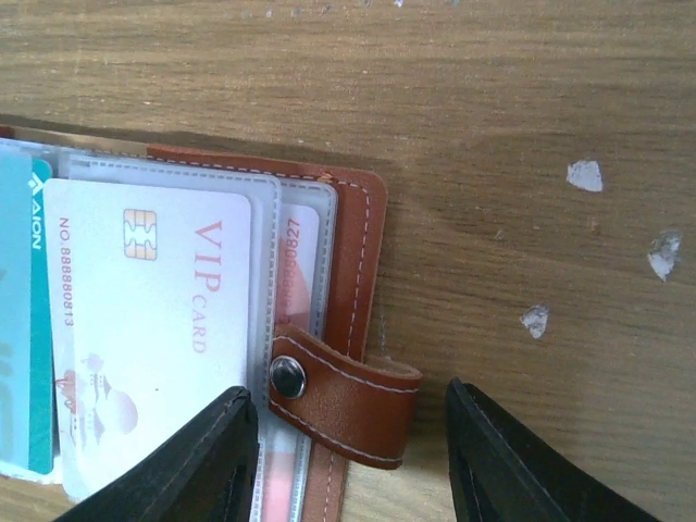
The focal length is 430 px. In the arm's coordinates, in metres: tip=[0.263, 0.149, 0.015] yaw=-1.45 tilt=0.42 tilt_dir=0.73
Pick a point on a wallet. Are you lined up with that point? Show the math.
Wallet: pixel (353, 408)
Going straight down, the gripper lands at: (351, 408)
Error right in the picture ≈ 0.003 m
Error up in the picture ≈ 0.005 m
Picture right, in the arm's axes = (cos(yaw), sin(yaw)) = (cos(-1.45), sin(-1.45)) = (0.121, -0.993)
Picture up, in the arm's axes = (-sin(yaw), cos(yaw)) = (0.993, 0.121)
Move = error right * picture right + error up * picture up = 0.003 * (0.121, -0.993) + 0.005 * (0.993, 0.121) = (0.005, -0.002) m
Goal = tip + move = (0.263, 0.149) + (0.005, -0.002) = (0.268, 0.147) m
Length of the move = sqrt(0.005^2 + (-0.002)^2) = 0.005 m
Lined up (within 0.02 m)? 0.005 < 0.02, so yes
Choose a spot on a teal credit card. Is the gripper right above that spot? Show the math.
Teal credit card: pixel (25, 326)
Going straight down, the gripper lands at: (351, 408)
Error right in the picture ≈ -0.087 m
Error up in the picture ≈ 0.016 m
Picture right, in the arm's axes = (cos(yaw), sin(yaw)) = (cos(-1.45), sin(-1.45)) = (0.121, -0.993)
Picture up, in the arm's axes = (-sin(yaw), cos(yaw)) = (0.993, 0.121)
Move = error right * picture right + error up * picture up = -0.087 * (0.121, -0.993) + 0.016 * (0.993, 0.121) = (0.005, 0.088) m
Goal = tip + move = (0.263, 0.149) + (0.005, 0.088) = (0.268, 0.237) m
Length of the move = sqrt(0.005^2 + 0.088^2) = 0.088 m
Lined up (within 0.02 m)? 0.088 >= 0.02, so no
